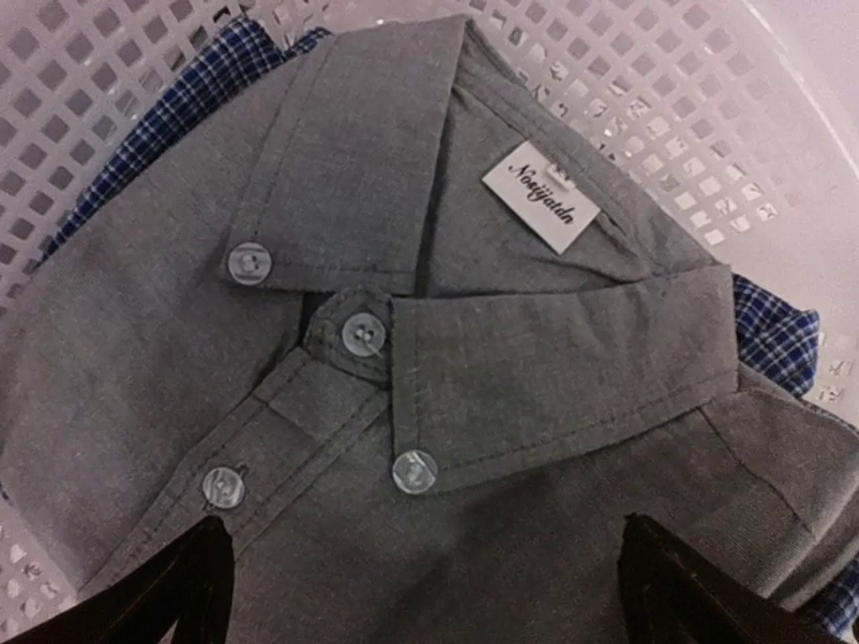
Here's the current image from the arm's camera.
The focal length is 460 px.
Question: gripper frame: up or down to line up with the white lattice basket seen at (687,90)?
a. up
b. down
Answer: a

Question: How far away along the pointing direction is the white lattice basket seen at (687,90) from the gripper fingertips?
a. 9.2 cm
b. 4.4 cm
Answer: a

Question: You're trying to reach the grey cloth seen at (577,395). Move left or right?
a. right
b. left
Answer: a

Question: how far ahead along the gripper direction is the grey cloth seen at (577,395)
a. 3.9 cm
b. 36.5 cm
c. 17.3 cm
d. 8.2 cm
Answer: a

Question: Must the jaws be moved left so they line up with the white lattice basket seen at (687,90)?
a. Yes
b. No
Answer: b

